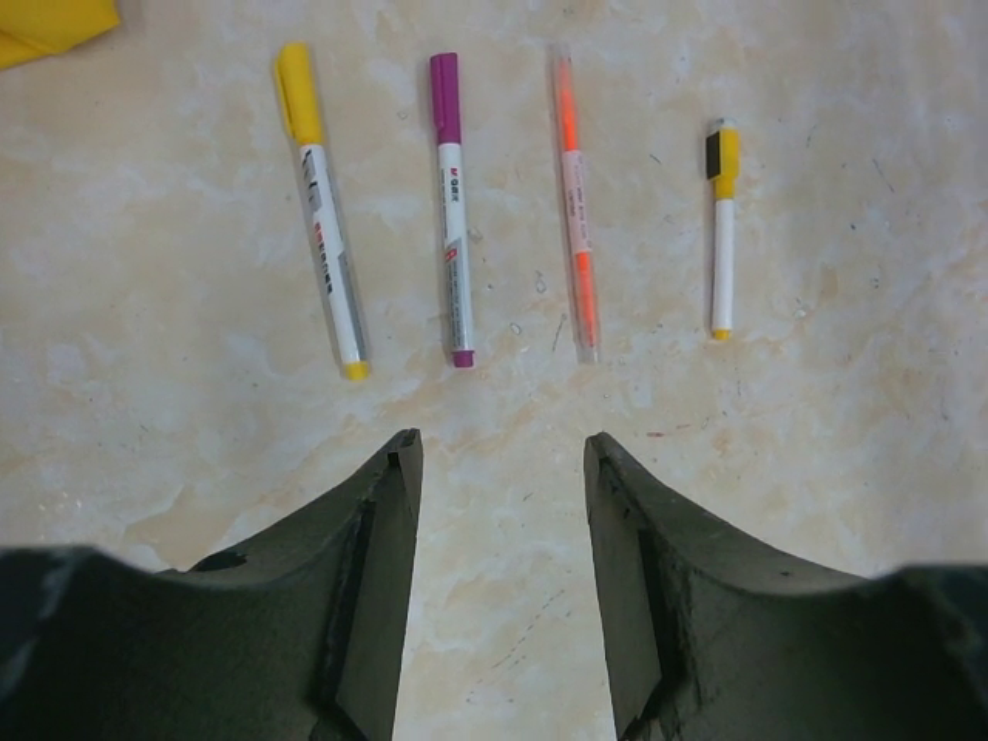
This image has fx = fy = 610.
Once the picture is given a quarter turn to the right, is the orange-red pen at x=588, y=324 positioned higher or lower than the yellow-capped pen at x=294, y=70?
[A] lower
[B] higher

A

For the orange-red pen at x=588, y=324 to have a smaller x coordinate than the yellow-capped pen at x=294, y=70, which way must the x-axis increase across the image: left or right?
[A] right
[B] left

B

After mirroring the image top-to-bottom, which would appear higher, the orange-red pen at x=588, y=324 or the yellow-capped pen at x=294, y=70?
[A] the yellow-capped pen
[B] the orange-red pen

B

